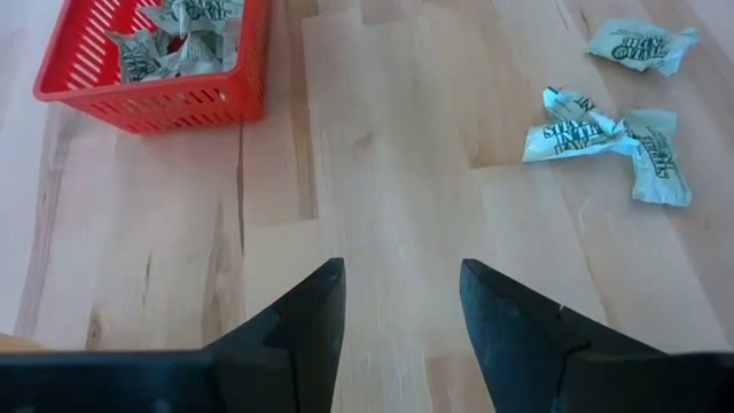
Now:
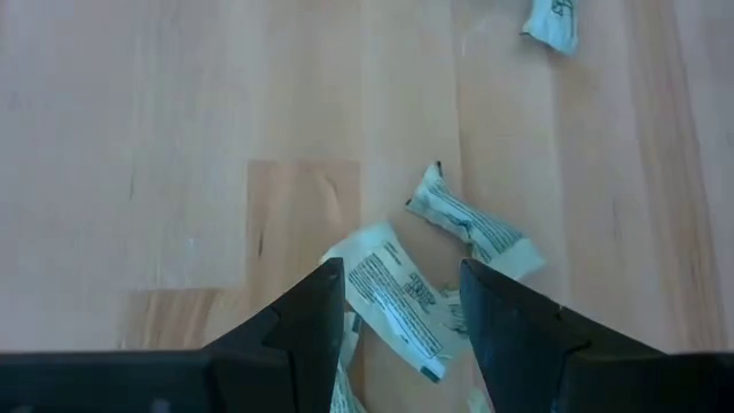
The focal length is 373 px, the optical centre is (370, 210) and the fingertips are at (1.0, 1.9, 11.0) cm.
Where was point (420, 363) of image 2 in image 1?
out of view
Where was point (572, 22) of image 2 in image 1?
[680, 180]
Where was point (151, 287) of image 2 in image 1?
out of view
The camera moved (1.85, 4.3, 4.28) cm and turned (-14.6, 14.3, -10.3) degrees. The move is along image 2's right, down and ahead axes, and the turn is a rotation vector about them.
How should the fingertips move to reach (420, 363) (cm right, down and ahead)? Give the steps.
In image 1: out of view, so can't triangulate
Estimated depth ≈ 13.5 cm
Right of the camera = (x - centre x) · depth / focal length = (420 - 370) · 13.5 / 373 = 1.8 cm
Down from the camera = (y - centre y) · depth / focal length = (363 - 210) · 13.5 / 373 = 5.5 cm
From the fingertips = (right, down, depth) - fingertips = (1.8, 5.5, 13.5) - (1.0, 1.9, 11.0) = (0.8, 3.6, 2.5) cm
If I closed now, would that point be between the fingertips? no
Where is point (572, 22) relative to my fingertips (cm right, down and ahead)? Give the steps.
In image 1: (680, 180)
Lens distortion: small
Corrected for the turn = (680, 180) rotated by (14.6, -14.3, 10.3) degrees = (563, 136)
Shift in y = 136 - 22 = 114 px
Pixels from centre = 136 - 210 = -74 px
Depth = (focal length · move down - pixels from centre · move ahead) / shift = (373 · 4.3 - (-74) · 4.28) / 114 = (1603.9 - (-316.72)) / 114 = 1920.62 / 114 = 16.8 cm
Right of the camera ≈ 9.3 cm
Down from the camera ≈ -8.6 cm
From the fingertips = (right, down, depth) - fingertips = (9.3, -8.6, 16.8) - (1.0, 1.9, 11.0) = (8.3, -10.5, 5.8) cm
If I closed now, would that point be between the fingertips? no
